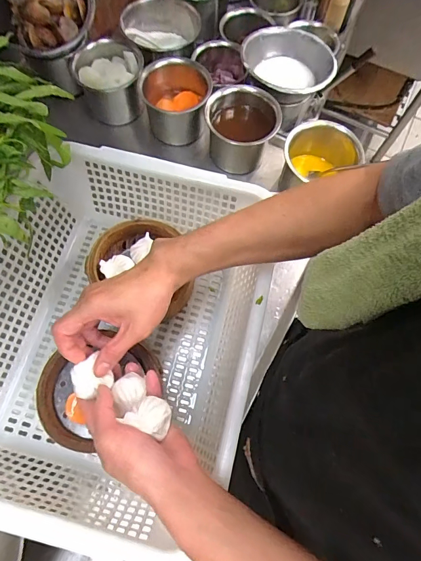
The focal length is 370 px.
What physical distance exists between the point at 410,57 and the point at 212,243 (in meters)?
1.153

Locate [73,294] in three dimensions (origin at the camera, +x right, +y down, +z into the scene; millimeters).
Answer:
(-199, 20, 529)

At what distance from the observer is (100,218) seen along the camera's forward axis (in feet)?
1.859

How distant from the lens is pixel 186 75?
1.921 ft

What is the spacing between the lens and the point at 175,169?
0.471m

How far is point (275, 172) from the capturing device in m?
0.626

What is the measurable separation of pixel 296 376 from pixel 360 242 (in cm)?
13.5

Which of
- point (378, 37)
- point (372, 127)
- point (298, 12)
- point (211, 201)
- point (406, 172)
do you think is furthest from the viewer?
point (372, 127)

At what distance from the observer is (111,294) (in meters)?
0.355

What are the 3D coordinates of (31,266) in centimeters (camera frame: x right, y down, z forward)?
(-23.8, -1.9, 48.7)

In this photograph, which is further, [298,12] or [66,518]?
[298,12]

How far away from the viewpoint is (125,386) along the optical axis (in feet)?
1.211

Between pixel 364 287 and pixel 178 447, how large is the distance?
0.220m

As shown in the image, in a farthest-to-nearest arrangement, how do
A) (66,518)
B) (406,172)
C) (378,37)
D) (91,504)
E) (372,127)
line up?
(372,127)
(378,37)
(91,504)
(66,518)
(406,172)

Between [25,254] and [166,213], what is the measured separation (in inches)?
7.78

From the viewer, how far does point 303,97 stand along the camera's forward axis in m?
0.627

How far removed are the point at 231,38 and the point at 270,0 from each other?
155 mm

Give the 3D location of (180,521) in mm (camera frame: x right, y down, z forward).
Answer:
(-23, 189, 287)

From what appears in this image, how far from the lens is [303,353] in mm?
341

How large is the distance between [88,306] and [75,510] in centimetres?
20.7

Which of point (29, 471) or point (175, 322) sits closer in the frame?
point (29, 471)

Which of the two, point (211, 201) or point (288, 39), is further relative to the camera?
point (288, 39)

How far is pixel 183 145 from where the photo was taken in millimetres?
624
